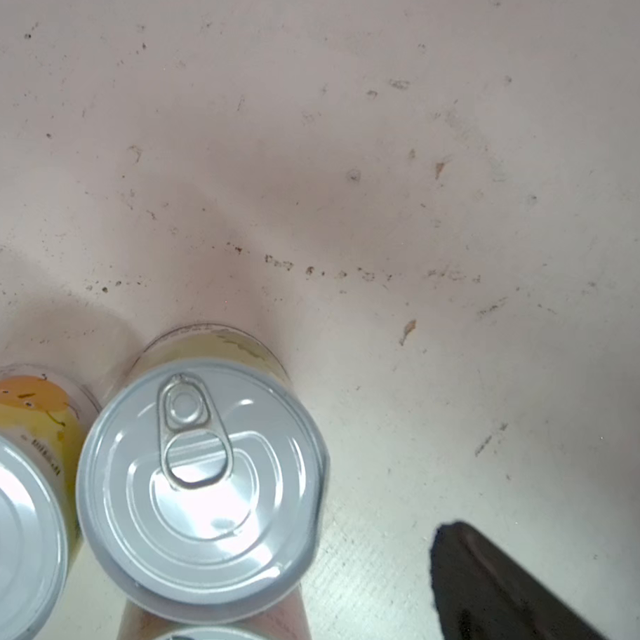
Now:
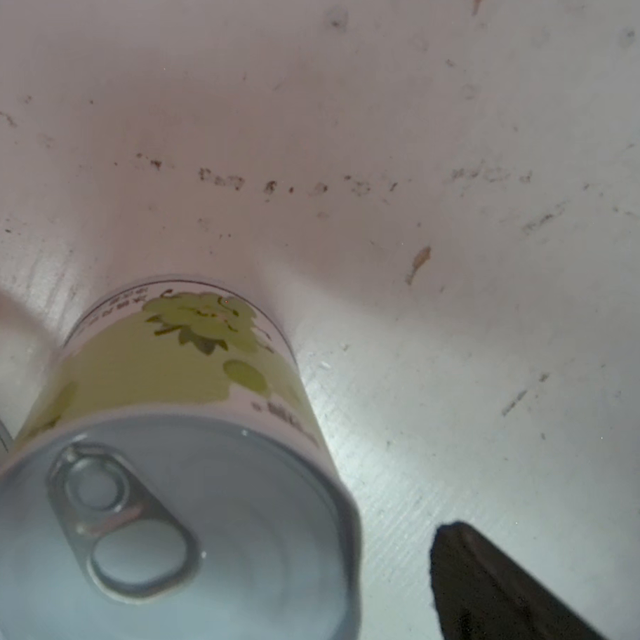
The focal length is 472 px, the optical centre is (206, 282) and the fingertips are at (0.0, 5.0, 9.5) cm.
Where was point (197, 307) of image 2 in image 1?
[244, 340]
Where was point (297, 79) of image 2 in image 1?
[329, 207]
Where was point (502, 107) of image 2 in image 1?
[457, 233]
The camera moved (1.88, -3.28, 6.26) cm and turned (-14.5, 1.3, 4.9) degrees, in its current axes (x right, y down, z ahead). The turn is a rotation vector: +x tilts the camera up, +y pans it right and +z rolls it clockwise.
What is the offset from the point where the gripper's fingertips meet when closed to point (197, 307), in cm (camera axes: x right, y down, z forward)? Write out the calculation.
In image 1: (244, 340)
Lens distortion: small
With the camera's turn undone = (244, 340) rotated by (14.5, -1.3, -4.9) degrees = (233, 217)
Disparity in y = 217 - 307 = -90 px
Pixels from centre = 217 - 282 = -65 px
Depth = (focal length * move down - pixels from centre * move ahead) / disparity = (472 * (-3.28) - (-65) * 6.26) / (-90) = (-1548.16 - (-406.9)) / (-90) = -1141.26 / (-90) = 12.7 cm
Right of the camera = (x - centre x) * depth / focal length = (197 - 206) * 12.7 / 472 = -0.2 cm
Down from the camera = (y - centre y) * depth / focal length = (307 - 282) * 12.7 / 472 = 0.7 cm
From the fingertips = (right, down, depth) - fingertips = (-0.2, 0.7, 12.7) - (0.0, 5.0, 9.5) = (-0.2, -4.3, 3.2) cm
Between the fingers? no
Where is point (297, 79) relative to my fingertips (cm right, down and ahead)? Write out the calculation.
In image 1: (329, 207)
Lens distortion: small
With the camera's turn undone = (329, 207) rotated by (14.5, -1.3, -4.9) degrees = (314, 66)
Disparity in x = 314 - 297 = 17 px
Pixels from centre = 314 - 206 = 108 px
Depth = (focal length * move right - pixels from centre * move ahead) / disparity = (472 * 1.88 - 108 * 6.26) / 17 = (887.36 - 676.08) / 17 = 211.28 / 17 = 12.4 cm
Right of the camera ~ 2.4 cm
Down from the camera ~ -5.0 cm
From the fingertips = (right, down, depth) - fingertips = (2.4, -5.0, 12.4) - (0.0, 5.0, 9.5) = (2.4, -10.0, 2.9) cm
Between the fingers? no
